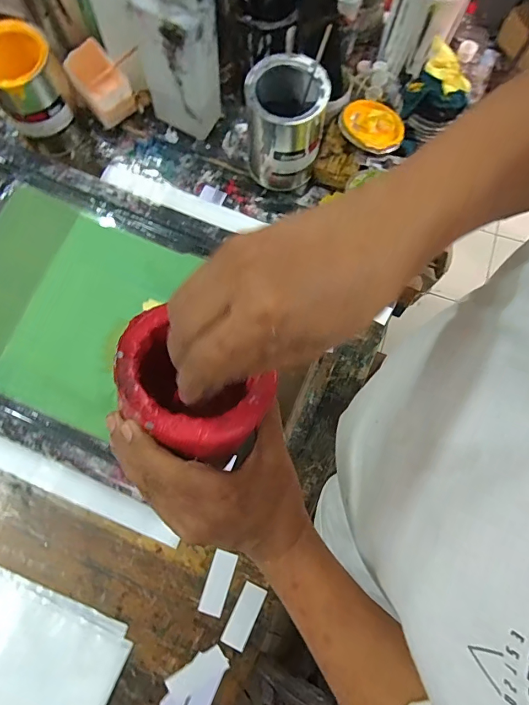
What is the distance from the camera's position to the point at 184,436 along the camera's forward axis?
26.4 cm

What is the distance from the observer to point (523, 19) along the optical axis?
5.161ft

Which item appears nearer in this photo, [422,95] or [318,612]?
[318,612]

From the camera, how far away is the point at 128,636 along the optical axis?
0.541m

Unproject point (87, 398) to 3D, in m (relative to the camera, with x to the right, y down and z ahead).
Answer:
(-0.259, 0.067, 0.617)

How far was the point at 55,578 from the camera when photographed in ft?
1.833

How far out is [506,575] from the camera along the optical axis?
0.610 feet

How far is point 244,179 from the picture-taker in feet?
2.369

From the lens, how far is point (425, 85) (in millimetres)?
679

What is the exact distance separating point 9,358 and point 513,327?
615 millimetres

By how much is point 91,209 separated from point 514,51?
5.962 feet

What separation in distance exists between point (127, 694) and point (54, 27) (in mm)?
995

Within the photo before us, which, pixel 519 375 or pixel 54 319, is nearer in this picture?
pixel 519 375

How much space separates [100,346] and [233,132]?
41.4 centimetres

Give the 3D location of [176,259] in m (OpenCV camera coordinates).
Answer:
(-0.139, -0.144, 0.673)

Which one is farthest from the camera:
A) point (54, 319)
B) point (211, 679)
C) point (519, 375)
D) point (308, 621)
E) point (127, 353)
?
point (54, 319)

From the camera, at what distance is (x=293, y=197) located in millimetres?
713

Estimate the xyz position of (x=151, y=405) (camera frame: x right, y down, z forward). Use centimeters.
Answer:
(-7.2, 3.4, 26.9)

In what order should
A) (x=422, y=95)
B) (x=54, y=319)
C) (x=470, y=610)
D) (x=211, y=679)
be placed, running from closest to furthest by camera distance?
(x=470, y=610), (x=211, y=679), (x=54, y=319), (x=422, y=95)

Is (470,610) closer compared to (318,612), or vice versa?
(470,610)

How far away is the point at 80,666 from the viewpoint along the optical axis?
525 millimetres

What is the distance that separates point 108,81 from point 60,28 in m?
0.123

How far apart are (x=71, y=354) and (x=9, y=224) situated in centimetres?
29.3
